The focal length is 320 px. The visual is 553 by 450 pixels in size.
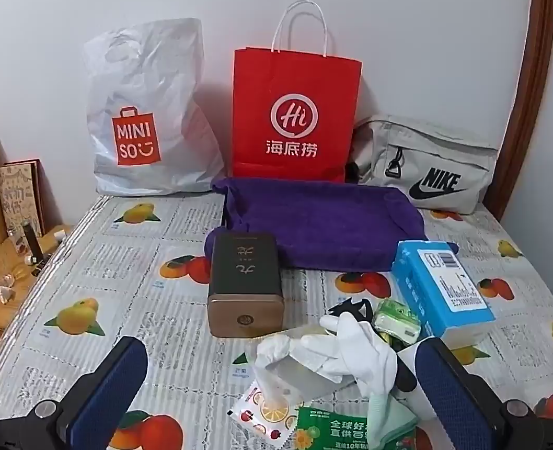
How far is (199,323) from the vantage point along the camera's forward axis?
1.181ft

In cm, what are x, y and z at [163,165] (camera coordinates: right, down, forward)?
(-19.6, -10.6, 53.0)

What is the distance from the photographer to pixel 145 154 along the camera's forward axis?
1.674ft

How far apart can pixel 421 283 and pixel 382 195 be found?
0.273 m

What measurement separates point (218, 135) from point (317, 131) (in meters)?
0.233

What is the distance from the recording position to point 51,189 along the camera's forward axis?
0.738m

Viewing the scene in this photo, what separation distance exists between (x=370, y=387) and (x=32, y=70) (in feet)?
3.046

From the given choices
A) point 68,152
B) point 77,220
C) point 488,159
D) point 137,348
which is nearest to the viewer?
point 137,348

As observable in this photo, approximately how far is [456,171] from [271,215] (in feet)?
1.333

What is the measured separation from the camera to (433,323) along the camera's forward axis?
33.9 cm

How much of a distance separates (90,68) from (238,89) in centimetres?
27.4

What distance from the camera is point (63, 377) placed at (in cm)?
26.5

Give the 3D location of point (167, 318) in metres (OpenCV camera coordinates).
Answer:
(-0.132, 0.111, 0.360)

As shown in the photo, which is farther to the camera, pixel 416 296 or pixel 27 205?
pixel 27 205

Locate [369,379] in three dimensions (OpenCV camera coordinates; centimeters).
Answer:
(8.3, 13.6, 25.5)

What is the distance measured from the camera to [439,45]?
0.590m

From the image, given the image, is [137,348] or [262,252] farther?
[262,252]

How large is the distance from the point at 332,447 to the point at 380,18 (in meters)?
0.748

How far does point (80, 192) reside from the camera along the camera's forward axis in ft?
2.462

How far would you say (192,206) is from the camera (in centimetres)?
57.1

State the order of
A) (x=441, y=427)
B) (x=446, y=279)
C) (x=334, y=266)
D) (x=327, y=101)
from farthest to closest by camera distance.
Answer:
1. (x=327, y=101)
2. (x=334, y=266)
3. (x=446, y=279)
4. (x=441, y=427)

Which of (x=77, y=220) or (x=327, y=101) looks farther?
(x=77, y=220)

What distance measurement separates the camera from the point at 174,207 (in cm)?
56.1
